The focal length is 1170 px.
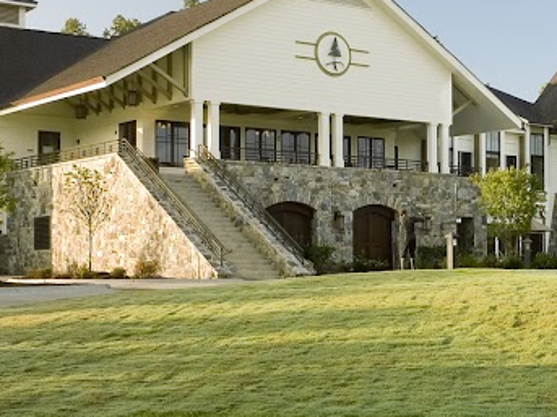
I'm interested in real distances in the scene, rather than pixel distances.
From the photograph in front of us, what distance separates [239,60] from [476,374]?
23.6 meters

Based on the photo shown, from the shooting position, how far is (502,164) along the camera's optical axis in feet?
139

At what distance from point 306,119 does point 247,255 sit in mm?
12178

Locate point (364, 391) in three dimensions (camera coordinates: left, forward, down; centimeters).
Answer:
(-74, 1000, 156)

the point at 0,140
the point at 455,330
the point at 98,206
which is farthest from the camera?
the point at 0,140

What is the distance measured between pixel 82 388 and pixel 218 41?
23.1m

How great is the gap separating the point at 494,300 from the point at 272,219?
50.4ft

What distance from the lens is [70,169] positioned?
1274 inches

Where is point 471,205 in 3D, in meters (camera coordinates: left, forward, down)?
(-6.01, 36.12, -0.10)

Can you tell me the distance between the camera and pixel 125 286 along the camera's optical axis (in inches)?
886

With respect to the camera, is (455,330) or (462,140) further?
(462,140)

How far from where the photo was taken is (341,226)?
33505 mm

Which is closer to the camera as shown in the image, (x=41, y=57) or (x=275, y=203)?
(x=275, y=203)

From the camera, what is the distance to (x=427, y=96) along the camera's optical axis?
36498 millimetres

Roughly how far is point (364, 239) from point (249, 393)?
80.7 ft

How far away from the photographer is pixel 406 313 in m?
13.8

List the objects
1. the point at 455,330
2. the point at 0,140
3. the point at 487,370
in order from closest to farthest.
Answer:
the point at 487,370 → the point at 455,330 → the point at 0,140

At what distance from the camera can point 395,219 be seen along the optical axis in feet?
114

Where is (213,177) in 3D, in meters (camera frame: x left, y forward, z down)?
(1.64, 30.75, -0.80)

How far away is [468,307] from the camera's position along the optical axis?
546 inches

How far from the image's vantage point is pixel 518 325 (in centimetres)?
1263

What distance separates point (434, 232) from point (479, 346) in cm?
2357

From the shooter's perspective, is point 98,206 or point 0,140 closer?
point 98,206
